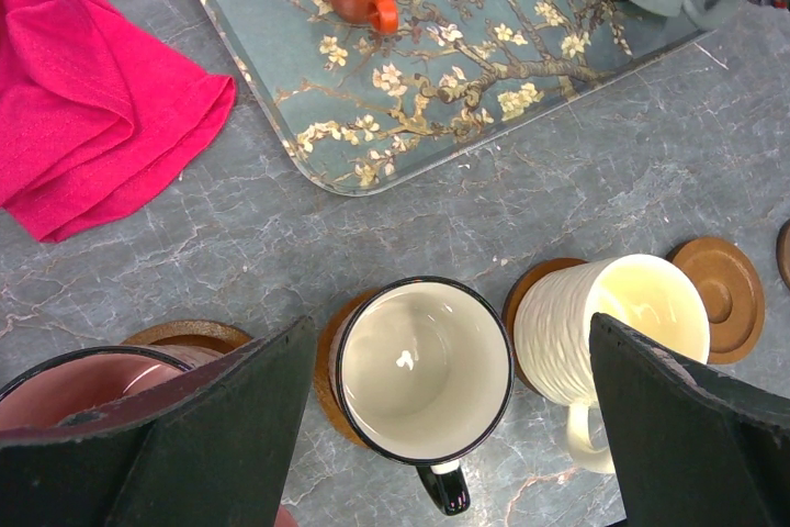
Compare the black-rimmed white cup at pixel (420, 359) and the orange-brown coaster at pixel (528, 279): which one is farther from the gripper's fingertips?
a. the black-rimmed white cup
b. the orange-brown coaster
b.
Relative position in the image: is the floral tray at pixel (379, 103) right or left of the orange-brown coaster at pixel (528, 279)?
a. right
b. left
b.
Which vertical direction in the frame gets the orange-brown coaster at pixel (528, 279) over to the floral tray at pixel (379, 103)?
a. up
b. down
a.
